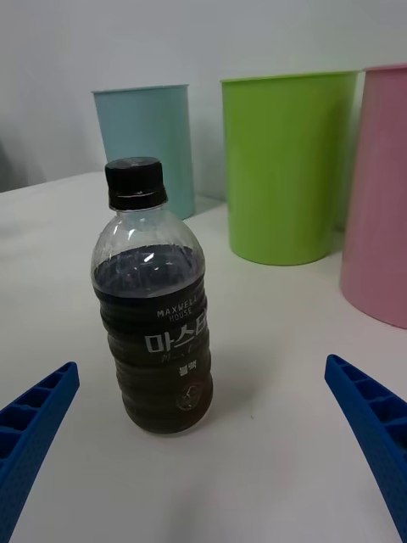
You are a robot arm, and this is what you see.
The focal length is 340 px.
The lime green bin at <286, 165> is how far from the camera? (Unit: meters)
Close to 0.381 m.
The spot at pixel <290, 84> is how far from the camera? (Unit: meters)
Close to 0.337 m.
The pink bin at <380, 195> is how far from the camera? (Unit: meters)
Close to 0.293 m.
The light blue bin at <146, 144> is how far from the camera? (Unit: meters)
Close to 0.532 m.
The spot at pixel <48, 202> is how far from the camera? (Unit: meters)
Close to 0.785 m.
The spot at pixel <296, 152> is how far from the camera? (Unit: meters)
Close to 0.372 m.
